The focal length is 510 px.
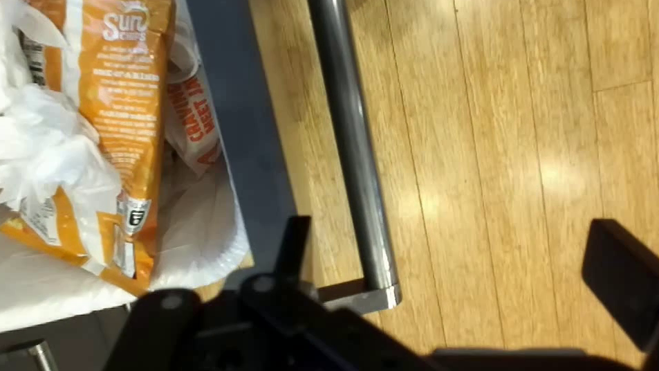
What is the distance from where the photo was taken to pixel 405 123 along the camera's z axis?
1098mm

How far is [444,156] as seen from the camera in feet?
3.673

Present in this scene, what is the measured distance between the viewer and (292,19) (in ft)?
3.293

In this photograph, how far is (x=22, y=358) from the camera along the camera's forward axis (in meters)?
0.588

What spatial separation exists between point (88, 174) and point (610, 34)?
1.142 meters

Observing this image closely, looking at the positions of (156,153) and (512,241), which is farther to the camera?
(512,241)

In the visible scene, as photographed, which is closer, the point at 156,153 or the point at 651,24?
the point at 156,153

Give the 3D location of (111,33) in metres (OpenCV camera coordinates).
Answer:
(-0.128, -0.090, 0.305)

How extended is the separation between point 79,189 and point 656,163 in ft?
4.153

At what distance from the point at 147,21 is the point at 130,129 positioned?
2.55 inches

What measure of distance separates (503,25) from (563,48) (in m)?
0.151

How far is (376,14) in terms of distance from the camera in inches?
41.12

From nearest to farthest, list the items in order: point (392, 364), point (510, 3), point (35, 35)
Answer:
point (392, 364)
point (35, 35)
point (510, 3)

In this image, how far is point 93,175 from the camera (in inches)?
12.23

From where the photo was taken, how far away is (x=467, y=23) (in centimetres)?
106.3

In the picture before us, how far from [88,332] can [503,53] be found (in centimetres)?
93.6

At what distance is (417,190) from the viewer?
1.131 m

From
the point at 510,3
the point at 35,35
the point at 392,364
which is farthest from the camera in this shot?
the point at 510,3

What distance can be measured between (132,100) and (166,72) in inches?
1.03

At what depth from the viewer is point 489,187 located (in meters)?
1.144

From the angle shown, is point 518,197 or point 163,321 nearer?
point 163,321

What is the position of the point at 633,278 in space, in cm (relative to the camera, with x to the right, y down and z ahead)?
(7.9, 2.4, 12.9)

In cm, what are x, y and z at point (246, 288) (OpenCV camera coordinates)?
(-1.8, 2.3, 11.4)
